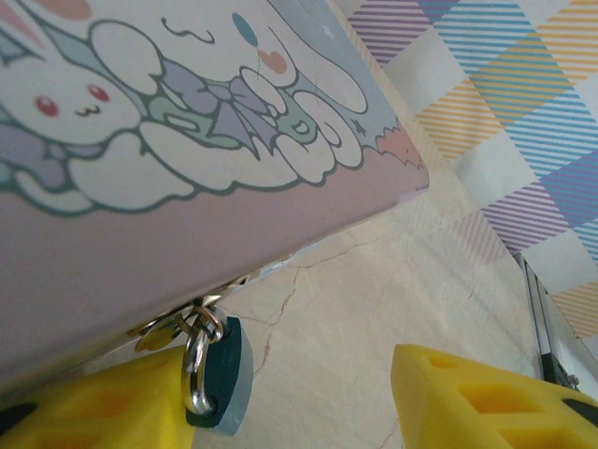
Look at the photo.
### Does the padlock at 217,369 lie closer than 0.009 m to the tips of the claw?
no

